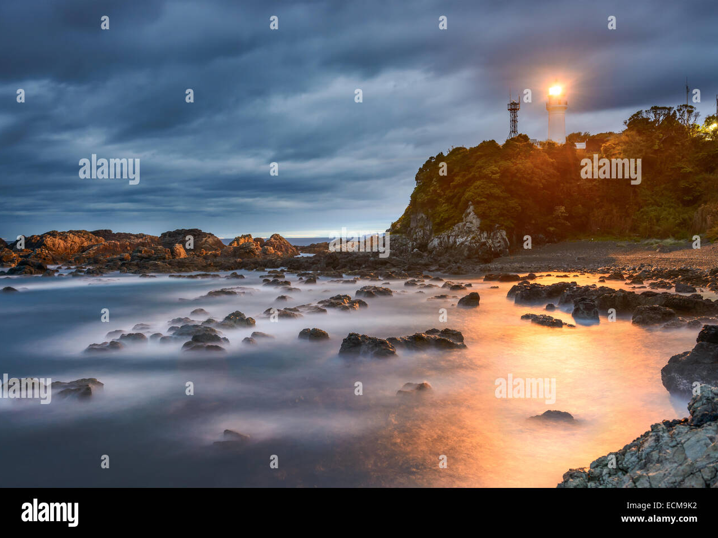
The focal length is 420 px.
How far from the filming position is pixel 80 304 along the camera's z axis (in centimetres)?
2331

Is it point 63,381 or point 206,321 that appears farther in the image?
point 206,321

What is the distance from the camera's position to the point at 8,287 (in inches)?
1070

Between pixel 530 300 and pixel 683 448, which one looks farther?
pixel 530 300

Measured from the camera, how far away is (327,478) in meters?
5.33

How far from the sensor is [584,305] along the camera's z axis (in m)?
13.8

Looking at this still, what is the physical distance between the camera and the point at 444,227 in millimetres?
42430

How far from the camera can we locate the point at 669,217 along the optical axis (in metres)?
35.1

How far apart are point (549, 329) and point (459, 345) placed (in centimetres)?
359

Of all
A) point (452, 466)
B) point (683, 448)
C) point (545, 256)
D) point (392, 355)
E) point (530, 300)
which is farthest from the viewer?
point (545, 256)

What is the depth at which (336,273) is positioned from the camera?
1313 inches

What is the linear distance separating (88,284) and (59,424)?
1155 inches

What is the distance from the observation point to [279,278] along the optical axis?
31.5 metres

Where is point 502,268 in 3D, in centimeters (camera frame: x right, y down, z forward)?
(1090, -2, 3202)

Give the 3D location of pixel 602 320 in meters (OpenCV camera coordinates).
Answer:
(7.93, 1.68, 13.66)

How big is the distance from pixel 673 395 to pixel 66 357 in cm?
1476

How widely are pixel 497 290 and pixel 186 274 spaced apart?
1054 inches

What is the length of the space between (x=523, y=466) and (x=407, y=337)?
6.09 meters

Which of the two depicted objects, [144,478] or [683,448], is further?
[144,478]

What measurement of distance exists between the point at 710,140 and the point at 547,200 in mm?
15309

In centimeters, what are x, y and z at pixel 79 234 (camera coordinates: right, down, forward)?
(-3935, -487, 5916)

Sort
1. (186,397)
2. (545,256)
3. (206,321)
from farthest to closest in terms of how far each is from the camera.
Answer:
(545,256)
(206,321)
(186,397)
